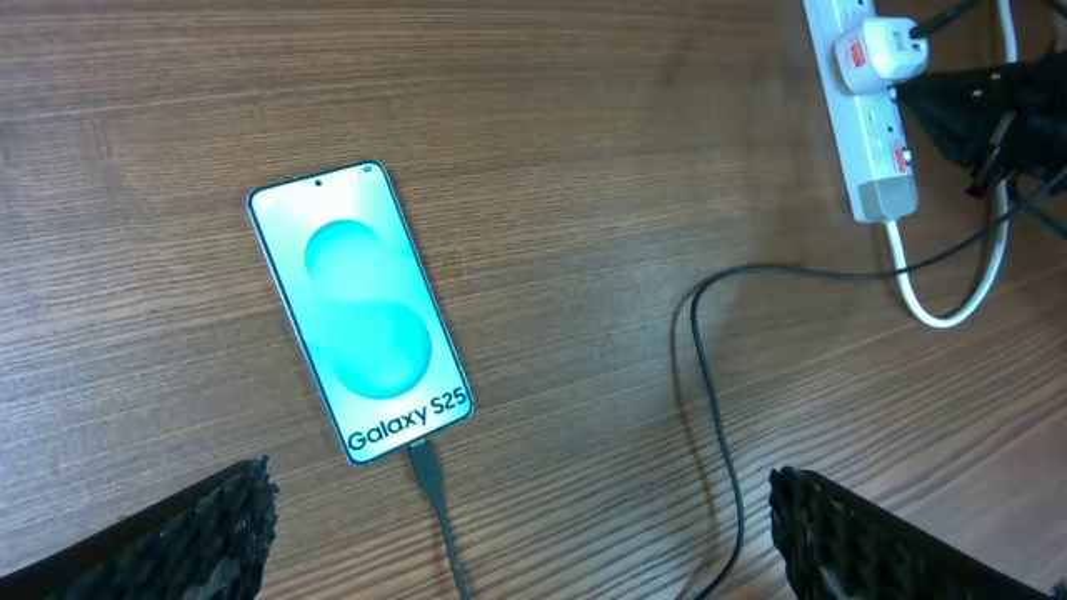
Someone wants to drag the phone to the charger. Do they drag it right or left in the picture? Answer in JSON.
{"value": "right"}
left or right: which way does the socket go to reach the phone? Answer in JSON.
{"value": "left"}
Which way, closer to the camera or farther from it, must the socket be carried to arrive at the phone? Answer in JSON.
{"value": "closer"}
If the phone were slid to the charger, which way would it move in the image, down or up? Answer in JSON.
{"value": "up"}
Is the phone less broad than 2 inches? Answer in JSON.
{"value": false}
